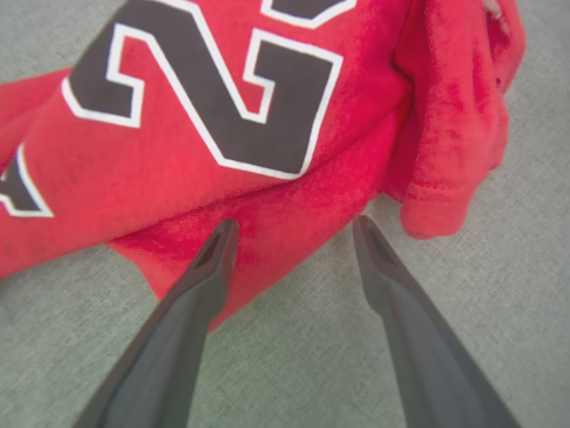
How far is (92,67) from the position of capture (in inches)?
3.42

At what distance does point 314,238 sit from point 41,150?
9.7 cm

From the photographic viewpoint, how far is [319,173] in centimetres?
12.0

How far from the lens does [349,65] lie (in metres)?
0.095

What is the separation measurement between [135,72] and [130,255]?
0.069m

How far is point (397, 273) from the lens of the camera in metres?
0.077

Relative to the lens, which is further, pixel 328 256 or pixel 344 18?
pixel 328 256

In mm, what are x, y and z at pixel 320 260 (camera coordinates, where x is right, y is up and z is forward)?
(16, -20, 129)

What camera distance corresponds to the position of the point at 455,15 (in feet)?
0.257

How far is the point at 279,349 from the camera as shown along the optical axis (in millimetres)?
121

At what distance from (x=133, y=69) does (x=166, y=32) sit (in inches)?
0.58

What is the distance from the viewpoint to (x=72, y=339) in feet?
0.397

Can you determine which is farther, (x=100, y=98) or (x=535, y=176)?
(x=535, y=176)

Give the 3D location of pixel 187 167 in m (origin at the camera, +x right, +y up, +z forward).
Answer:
(-0.033, 0.016, 0.103)

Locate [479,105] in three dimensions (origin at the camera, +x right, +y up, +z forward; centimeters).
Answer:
(5.9, 3.3, 8.2)

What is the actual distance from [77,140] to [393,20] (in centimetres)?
10.8

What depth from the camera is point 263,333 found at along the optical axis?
12.2 centimetres

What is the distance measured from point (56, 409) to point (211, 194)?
10.3 cm

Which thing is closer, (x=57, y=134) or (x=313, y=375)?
(x=57, y=134)

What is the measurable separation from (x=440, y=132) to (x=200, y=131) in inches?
3.05

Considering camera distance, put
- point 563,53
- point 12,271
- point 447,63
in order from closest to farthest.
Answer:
point 447,63, point 12,271, point 563,53

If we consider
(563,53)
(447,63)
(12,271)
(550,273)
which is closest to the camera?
(447,63)

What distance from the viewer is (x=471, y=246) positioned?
0.134 meters
